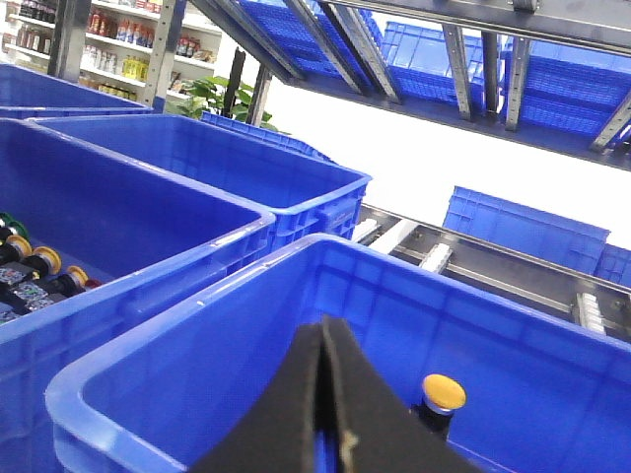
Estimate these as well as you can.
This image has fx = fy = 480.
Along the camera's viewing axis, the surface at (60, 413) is 8.5 in out.
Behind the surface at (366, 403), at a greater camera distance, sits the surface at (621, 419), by 13.0 in.
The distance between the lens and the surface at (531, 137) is 67.4 in.
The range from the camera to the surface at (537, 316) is 16.5 in.
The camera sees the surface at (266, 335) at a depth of 17.1 in.
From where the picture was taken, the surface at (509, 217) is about 54.3 in away.
